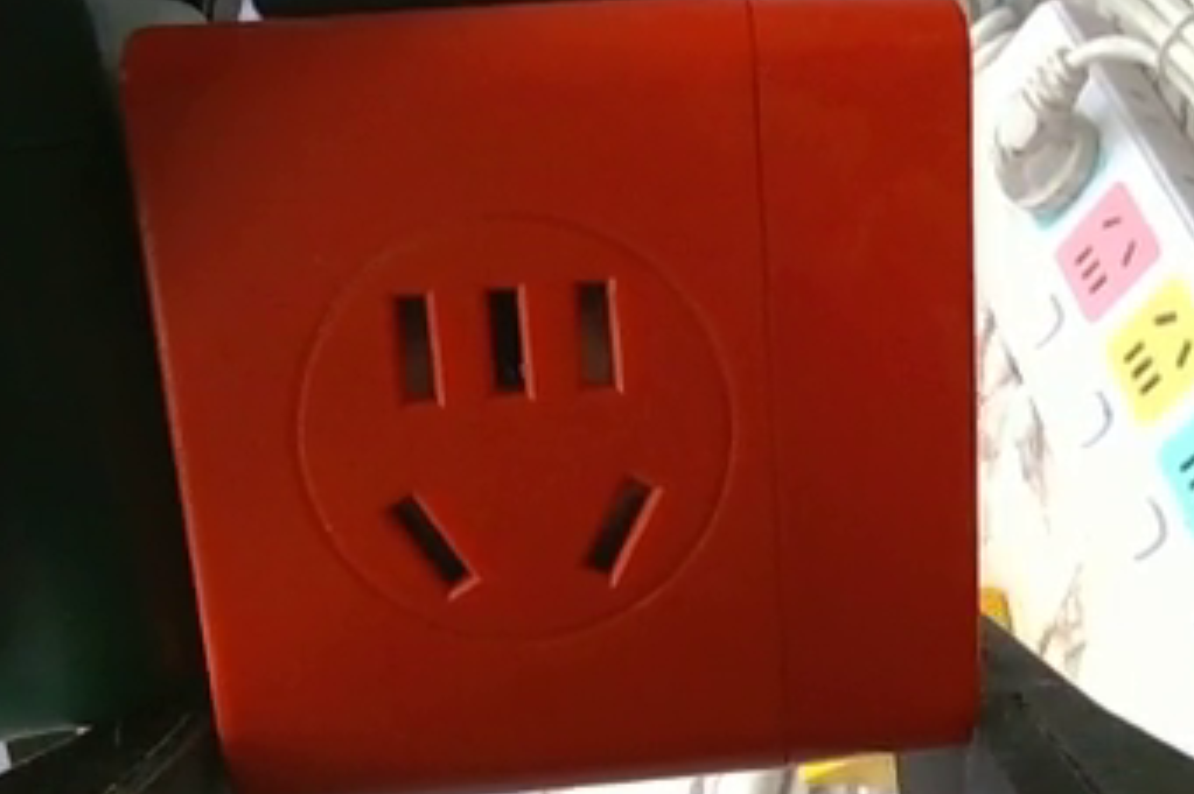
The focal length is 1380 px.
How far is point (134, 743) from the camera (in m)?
0.100
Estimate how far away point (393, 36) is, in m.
0.092
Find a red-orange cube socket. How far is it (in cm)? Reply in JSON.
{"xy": [565, 309], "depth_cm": 9.7}
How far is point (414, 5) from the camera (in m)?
0.104
